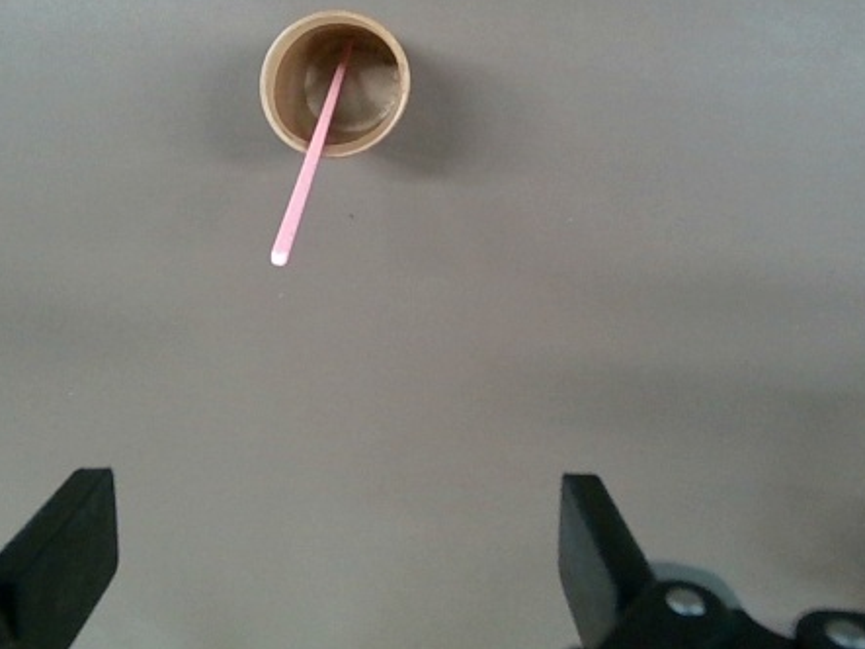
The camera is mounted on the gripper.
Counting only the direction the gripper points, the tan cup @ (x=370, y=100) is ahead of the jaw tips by 38cm.
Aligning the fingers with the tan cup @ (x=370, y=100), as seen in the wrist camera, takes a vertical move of 10cm up.
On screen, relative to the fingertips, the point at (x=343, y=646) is lower.
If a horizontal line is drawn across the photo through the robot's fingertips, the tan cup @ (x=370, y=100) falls above it.
